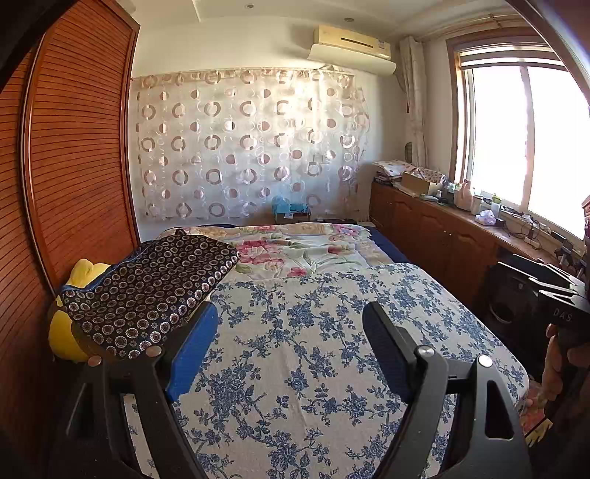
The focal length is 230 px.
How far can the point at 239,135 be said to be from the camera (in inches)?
72.23

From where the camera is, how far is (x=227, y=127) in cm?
178.5

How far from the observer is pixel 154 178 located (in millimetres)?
1833

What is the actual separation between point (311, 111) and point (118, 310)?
7.036 feet

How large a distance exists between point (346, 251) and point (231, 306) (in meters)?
0.946

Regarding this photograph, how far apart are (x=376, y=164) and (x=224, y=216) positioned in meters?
1.584

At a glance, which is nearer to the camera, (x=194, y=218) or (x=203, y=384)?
(x=203, y=384)

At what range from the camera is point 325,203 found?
2222mm

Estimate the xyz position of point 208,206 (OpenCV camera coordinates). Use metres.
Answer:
(-0.768, -0.391, 2.051)

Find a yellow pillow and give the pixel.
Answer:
(81, 273)

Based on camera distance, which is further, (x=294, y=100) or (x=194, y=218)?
(x=194, y=218)

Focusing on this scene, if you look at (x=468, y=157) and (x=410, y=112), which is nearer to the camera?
(x=468, y=157)

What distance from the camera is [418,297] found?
0.426 m

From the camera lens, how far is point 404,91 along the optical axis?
1814 mm

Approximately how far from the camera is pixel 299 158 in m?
2.022

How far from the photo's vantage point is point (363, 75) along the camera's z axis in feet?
5.714

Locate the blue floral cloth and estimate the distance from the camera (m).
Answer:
(313, 332), 0.352 m

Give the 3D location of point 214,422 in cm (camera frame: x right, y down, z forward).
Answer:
(-9.0, 20.8, 20.2)

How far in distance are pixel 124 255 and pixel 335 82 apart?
223.3 centimetres
